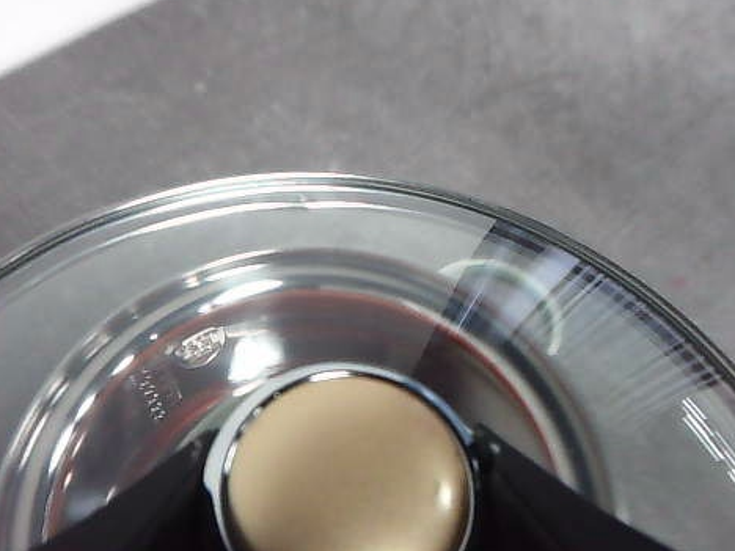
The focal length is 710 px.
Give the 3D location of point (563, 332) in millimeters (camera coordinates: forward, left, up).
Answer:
(195, -53, -15)

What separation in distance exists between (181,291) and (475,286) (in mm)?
82

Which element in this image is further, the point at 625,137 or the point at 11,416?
the point at 625,137

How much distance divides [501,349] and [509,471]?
0.09m

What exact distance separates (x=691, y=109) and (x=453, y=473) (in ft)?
1.99

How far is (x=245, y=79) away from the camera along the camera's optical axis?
63.3 centimetres

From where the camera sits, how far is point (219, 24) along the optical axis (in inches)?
26.93

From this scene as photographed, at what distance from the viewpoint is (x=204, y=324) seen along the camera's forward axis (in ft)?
0.64

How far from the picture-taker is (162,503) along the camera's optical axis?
99 millimetres

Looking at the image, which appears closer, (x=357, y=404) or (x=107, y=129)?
(x=357, y=404)

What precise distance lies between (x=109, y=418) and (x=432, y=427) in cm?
10.6

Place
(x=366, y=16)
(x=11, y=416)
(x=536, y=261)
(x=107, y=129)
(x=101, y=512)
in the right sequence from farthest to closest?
1. (x=366, y=16)
2. (x=107, y=129)
3. (x=536, y=261)
4. (x=11, y=416)
5. (x=101, y=512)

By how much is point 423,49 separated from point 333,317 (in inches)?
20.48

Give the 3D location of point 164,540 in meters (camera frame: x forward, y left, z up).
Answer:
(0.098, 0.029, -0.037)

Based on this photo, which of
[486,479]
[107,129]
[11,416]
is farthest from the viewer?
[107,129]

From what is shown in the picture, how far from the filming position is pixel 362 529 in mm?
102

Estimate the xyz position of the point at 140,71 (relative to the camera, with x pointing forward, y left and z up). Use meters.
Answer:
(0.635, 0.201, 0.180)

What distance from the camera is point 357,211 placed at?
0.21 meters

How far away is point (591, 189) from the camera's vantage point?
0.57 meters

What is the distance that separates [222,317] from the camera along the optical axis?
0.20 m

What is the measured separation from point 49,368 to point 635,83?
1.951 feet

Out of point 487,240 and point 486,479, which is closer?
point 486,479

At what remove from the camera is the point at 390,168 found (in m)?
0.57
